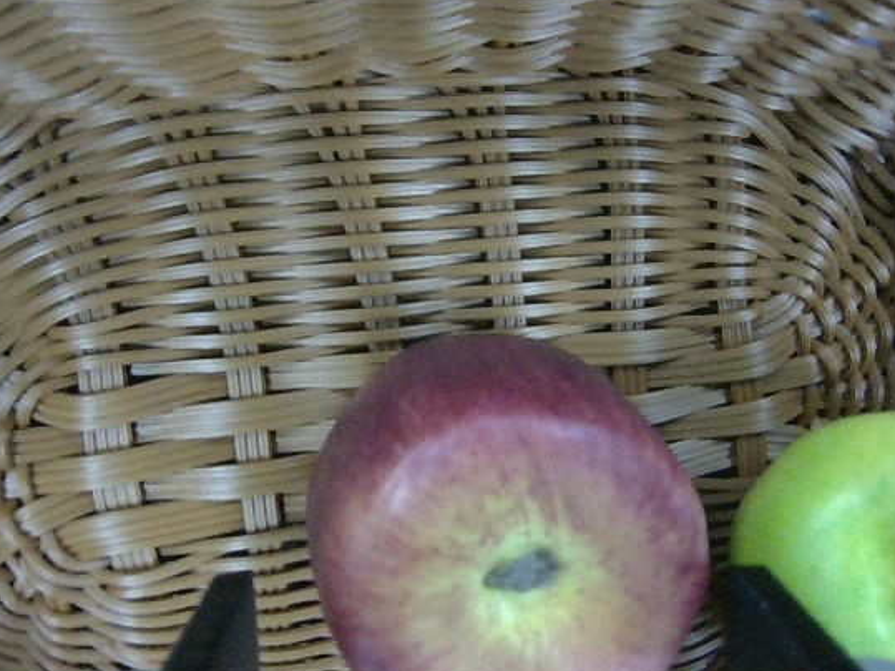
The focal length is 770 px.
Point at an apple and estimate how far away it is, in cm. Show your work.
Pixel: (508, 524)
Opposite edges: (308, 520), (704, 520)
Apparent size = 704 − 308 = 396 px
Physical size ≈ 7.2 cm
Depth = focal length × physical size / apparent size = 770 × 7.2 / 396 = 14.0 cm
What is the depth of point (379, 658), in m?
0.130
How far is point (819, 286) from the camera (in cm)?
20.5
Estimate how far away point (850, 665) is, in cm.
11.0
